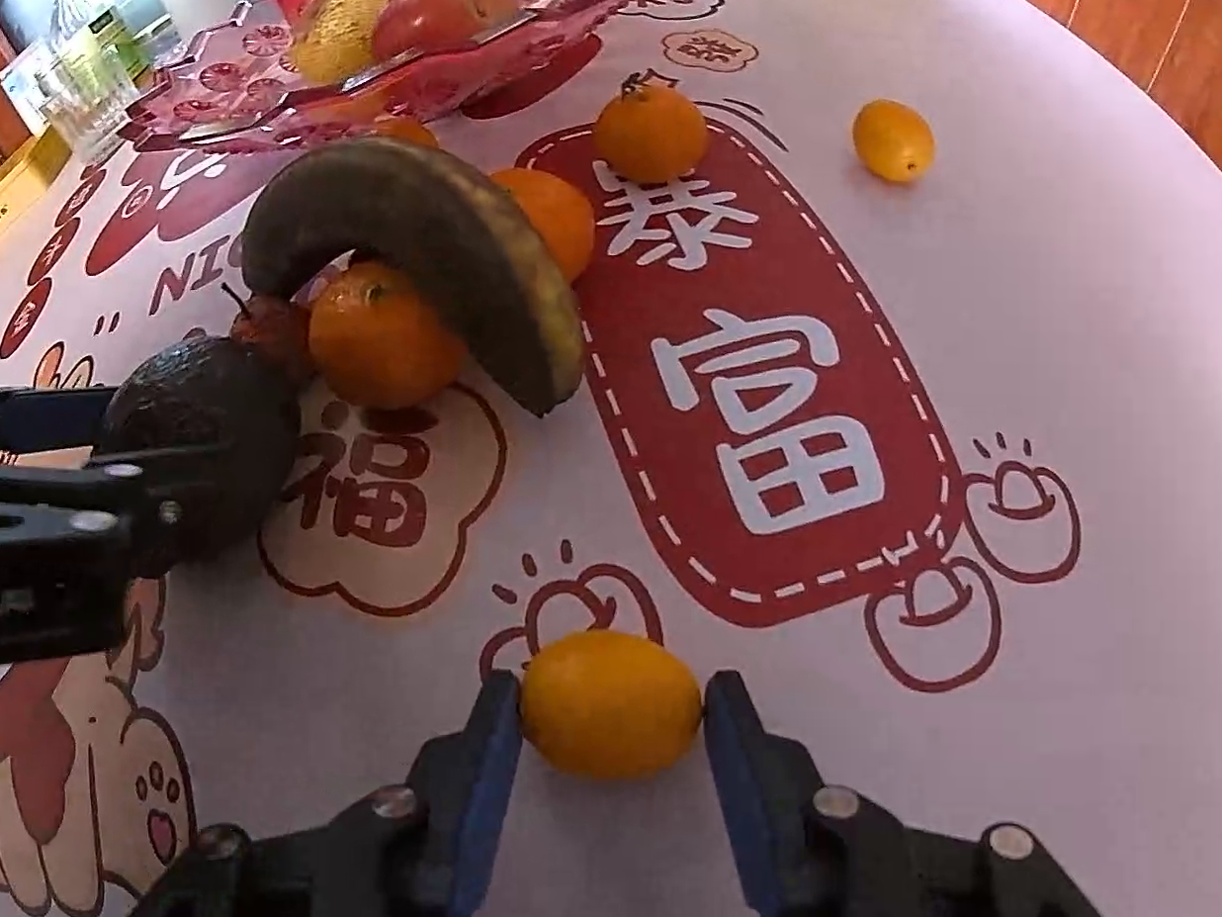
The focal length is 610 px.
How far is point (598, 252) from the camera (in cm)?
18.4
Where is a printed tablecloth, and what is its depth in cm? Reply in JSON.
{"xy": [1054, 293], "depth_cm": 17.0}
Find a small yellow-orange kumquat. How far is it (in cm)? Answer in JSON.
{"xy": [612, 704], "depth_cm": 10.6}
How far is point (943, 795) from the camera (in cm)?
12.2
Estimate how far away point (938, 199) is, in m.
0.188
